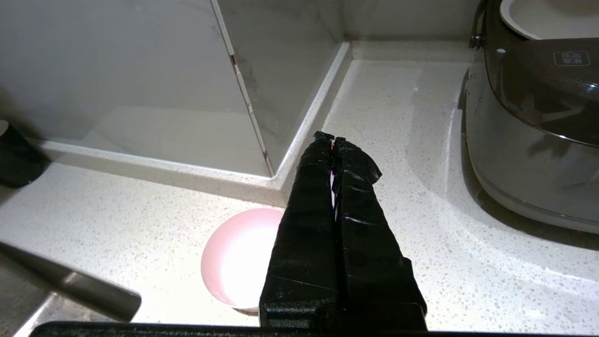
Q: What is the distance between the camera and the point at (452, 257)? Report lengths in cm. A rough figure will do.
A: 34 cm.
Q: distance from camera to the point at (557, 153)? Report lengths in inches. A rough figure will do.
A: I'd estimate 10 in.
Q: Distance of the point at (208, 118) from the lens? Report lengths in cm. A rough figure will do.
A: About 36 cm from the camera.
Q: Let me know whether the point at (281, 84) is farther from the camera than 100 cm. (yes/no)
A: No
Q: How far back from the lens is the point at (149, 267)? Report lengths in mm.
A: The depth is 392 mm.
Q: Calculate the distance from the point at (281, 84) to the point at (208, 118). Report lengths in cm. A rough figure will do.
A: They're about 10 cm apart.
